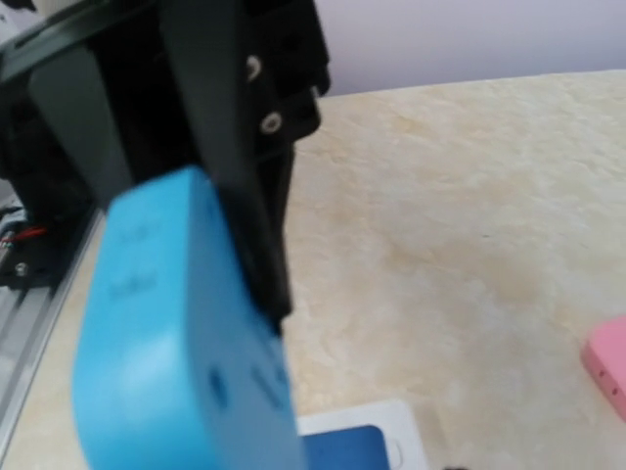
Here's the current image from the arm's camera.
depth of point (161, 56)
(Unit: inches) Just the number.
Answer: 5.0
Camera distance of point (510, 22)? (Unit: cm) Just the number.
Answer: 55.7
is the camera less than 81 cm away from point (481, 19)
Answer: yes
